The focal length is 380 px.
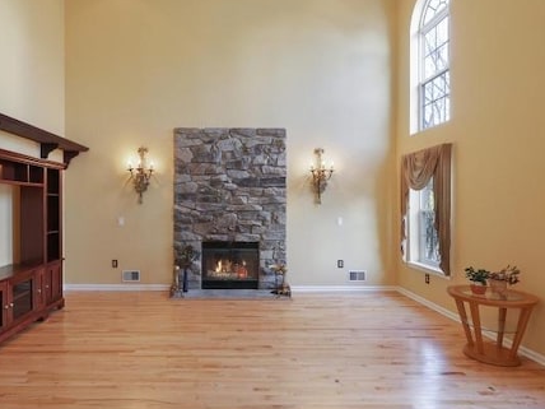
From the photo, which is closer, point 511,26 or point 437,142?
point 511,26

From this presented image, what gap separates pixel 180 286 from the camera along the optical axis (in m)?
5.83

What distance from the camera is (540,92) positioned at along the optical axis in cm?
367

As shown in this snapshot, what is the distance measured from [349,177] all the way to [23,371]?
16.6 feet

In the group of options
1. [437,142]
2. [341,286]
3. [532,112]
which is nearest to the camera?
[532,112]

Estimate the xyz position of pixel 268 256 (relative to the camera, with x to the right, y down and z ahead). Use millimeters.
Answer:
(-98, 827, 6116)

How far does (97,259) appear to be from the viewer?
579 centimetres

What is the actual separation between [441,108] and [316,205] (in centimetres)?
218

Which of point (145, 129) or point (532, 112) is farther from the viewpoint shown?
point (145, 129)

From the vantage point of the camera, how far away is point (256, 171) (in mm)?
6135

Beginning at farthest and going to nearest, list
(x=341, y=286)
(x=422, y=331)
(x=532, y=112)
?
(x=341, y=286), (x=422, y=331), (x=532, y=112)

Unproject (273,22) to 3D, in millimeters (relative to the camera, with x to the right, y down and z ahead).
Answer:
(-17, -2900, 6143)

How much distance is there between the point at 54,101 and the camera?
17.6 feet

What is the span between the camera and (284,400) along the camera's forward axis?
2765 millimetres

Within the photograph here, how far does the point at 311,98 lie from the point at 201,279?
3373mm

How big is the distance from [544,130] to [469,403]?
2354mm

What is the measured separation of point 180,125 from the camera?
6.00 meters

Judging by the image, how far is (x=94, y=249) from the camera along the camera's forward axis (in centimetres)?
579

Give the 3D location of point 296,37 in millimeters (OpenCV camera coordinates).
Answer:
(344, -2655, 6190)

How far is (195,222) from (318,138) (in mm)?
2394

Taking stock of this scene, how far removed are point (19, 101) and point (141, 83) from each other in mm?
1923

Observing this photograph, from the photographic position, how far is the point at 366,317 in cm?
490

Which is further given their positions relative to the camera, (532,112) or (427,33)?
(427,33)
